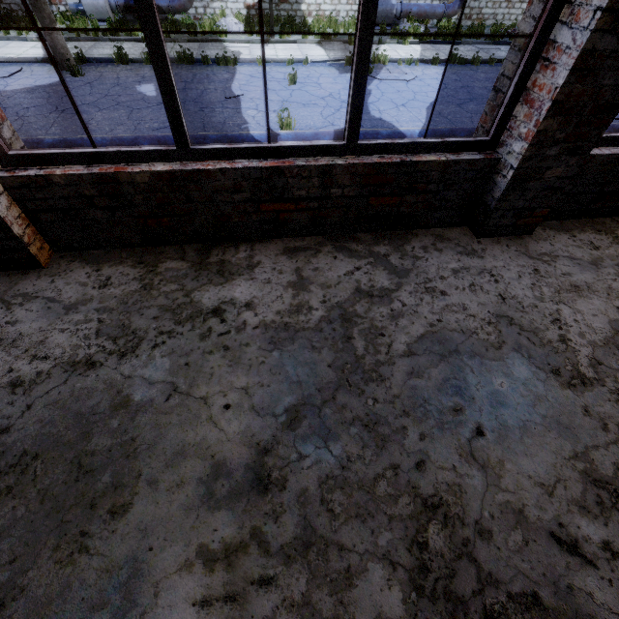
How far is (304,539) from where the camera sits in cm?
150

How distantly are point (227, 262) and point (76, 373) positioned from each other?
4.42ft

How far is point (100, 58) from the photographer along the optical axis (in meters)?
10.4

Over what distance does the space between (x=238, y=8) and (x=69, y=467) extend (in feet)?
70.1

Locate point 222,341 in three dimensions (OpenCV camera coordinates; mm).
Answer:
(-615, 230, 2197)

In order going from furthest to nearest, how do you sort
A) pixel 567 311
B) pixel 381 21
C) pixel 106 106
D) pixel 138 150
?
pixel 381 21 > pixel 106 106 > pixel 567 311 > pixel 138 150

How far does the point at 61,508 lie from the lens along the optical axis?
5.08 feet

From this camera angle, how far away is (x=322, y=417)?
1879mm

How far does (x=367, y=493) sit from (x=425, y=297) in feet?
5.05

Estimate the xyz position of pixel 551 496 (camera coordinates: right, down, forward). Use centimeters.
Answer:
(129, 100, 165)

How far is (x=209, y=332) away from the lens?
7.37ft

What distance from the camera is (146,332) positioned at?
87.7 inches

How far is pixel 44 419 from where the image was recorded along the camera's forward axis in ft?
5.97

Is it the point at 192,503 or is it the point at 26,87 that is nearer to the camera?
the point at 192,503

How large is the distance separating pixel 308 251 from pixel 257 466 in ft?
5.98

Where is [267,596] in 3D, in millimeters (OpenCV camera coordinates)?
(-186, 1267, 1367)

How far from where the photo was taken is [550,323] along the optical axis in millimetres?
2400

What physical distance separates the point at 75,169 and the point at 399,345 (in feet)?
8.84

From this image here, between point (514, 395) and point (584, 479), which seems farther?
point (514, 395)

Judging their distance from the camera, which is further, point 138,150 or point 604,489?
point 138,150

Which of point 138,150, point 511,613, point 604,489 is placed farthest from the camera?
point 138,150

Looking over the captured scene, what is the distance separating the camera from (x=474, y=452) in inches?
70.1

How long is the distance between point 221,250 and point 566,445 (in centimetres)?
284
